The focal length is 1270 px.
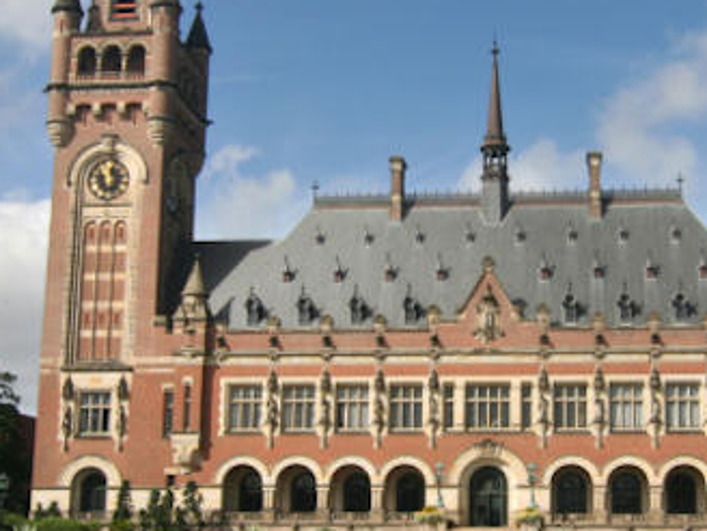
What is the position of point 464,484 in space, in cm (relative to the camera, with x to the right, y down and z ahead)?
(596, 1172, 6797)

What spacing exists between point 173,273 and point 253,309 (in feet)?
21.0

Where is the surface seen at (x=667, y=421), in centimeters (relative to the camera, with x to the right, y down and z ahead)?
(1671, 835, 6678)

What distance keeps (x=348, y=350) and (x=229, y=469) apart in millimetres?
9042

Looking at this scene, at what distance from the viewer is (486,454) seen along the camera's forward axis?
67601 millimetres

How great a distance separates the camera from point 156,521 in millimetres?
64513

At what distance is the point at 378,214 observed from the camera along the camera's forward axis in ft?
251

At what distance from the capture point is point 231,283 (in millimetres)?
74602

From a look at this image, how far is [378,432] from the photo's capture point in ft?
226

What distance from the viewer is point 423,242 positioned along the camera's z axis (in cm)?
7428

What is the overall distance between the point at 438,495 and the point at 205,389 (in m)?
14.1

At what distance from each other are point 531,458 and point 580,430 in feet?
10.0

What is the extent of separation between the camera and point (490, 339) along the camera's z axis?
226 ft

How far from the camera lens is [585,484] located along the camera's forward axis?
225 feet

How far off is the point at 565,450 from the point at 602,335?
6445 mm

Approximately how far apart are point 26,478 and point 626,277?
38953mm

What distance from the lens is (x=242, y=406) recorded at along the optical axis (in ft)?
233

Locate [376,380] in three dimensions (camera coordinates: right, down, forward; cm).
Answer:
(126, 628, 6941)
